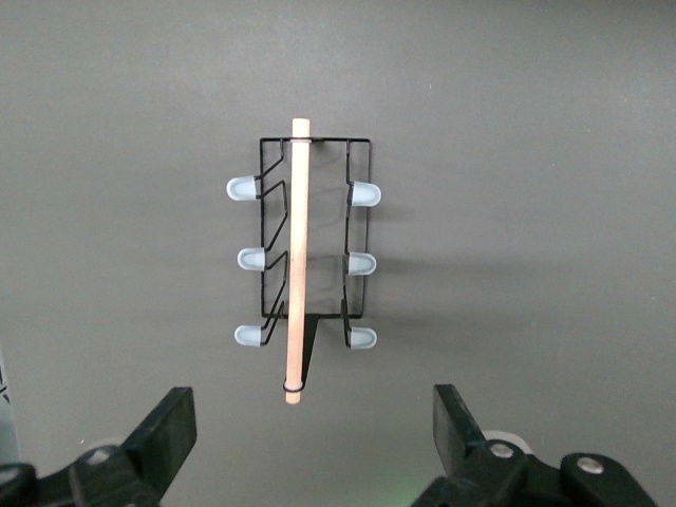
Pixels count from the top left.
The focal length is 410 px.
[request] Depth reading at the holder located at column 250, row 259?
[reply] 363 millimeters
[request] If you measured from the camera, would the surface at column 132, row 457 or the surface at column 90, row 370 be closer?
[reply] the surface at column 132, row 457
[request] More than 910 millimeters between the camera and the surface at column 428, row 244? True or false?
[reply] false
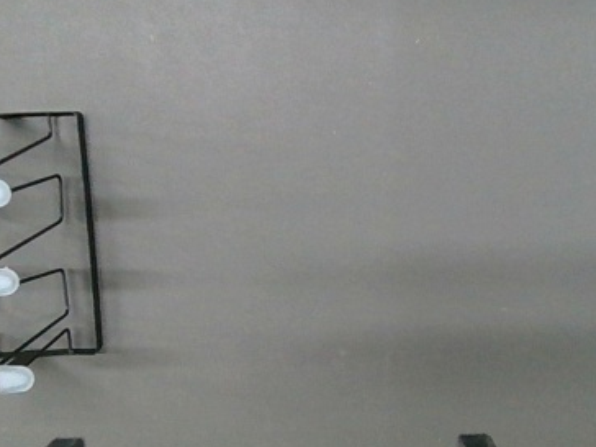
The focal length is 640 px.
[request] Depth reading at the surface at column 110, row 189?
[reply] 580 millimeters
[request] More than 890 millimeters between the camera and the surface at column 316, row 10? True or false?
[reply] false
